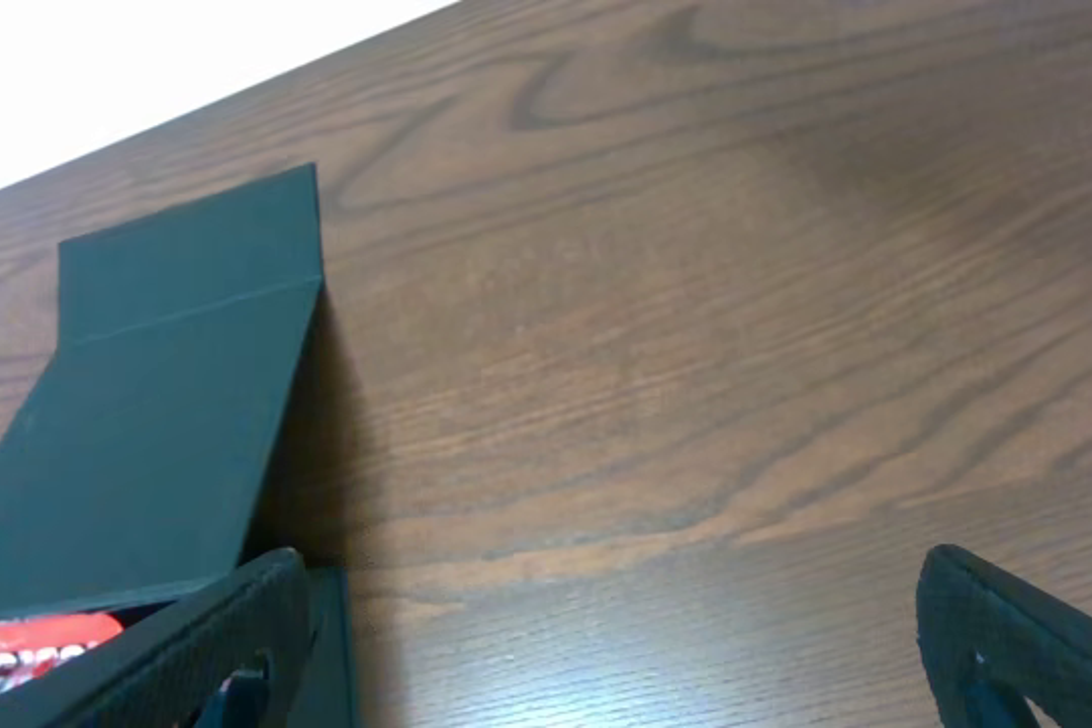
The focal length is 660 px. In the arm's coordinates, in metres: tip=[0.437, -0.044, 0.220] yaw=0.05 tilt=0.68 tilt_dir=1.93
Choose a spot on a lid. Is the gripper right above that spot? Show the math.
Lid: at (110, 504)
Where the gripper would land: (720, 534)
Gap right in the picture ≈ -0.297 m
Gap up in the picture ≈ 0.010 m
Picture right, in the arm's axes = (cos(yaw), sin(yaw)) = (cos(0.05), sin(0.05)) = (0.999, 0.050)
Picture up, in the arm's axes = (-sin(yaw), cos(yaw)) = (-0.050, 0.999)
Move = gap right × picture right + gap up × picture up = -0.297 × (0.999, 0.050) + 0.010 × (-0.050, 0.999) = (-0.297, -0.005) m
Goal = tip + move = (0.437, -0.044) + (-0.297, -0.005) = (0.140, -0.049) m
Length of the move = √((-0.297)² + (-0.005)²) = 0.297 m
Lined up (within 0.02 m)? 0.297 ≥ 0.02, so no
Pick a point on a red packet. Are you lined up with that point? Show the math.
Red packet: at (15, 650)
Where the gripper would land: (720, 534)
Gap right in the picture ≈ -0.325 m
Gap up in the picture ≈ -0.057 m
Picture right, in the arm's axes = (cos(yaw), sin(yaw)) = (cos(0.05), sin(0.05)) = (0.999, 0.050)
Picture up, in the arm's axes = (-sin(yaw), cos(yaw)) = (-0.050, 0.999)
Move = gap right × picture right + gap up × picture up = -0.325 × (0.999, 0.050) + (-0.057) × (-0.050, 0.999) = (-0.322, -0.073) m
Goal = tip + move = (0.437, -0.044) + (-0.322, -0.073) = (0.115, -0.117) m
Length of the move = √((-0.322)² + (-0.073)²) = 0.330 m
Lined up (within 0.02 m)? 0.330 ≥ 0.02, so no
